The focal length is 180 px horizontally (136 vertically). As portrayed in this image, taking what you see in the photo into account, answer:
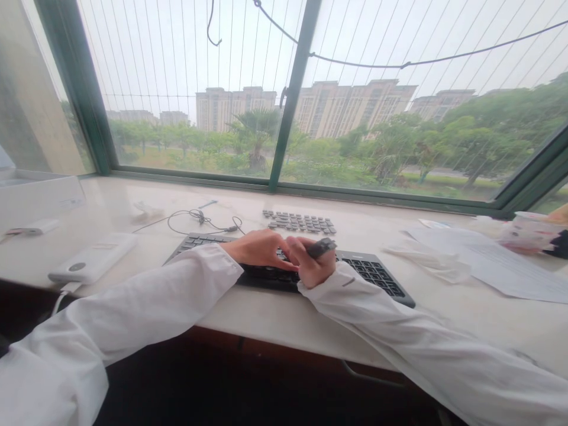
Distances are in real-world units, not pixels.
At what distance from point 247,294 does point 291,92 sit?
0.82 m

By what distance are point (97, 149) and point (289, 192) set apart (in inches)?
40.94

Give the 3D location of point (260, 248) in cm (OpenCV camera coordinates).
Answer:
(-4.1, 7.9, 30.8)

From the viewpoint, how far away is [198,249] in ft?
0.89

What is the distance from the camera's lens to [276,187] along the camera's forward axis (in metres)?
0.87

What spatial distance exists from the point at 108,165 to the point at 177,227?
0.88 meters

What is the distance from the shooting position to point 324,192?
37.15 inches

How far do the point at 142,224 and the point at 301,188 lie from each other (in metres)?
0.69

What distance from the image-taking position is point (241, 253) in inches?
11.60

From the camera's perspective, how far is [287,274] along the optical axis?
1.103 ft

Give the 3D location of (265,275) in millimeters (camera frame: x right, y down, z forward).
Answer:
(-35, 145, 327)

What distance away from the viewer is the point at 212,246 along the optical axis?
0.953ft

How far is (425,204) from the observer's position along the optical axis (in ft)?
3.20

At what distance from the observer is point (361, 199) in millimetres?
946

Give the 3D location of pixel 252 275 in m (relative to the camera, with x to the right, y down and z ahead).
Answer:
(-0.057, 0.145, 0.321)

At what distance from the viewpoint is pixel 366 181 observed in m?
6.11

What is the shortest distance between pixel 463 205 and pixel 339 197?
50.1 centimetres
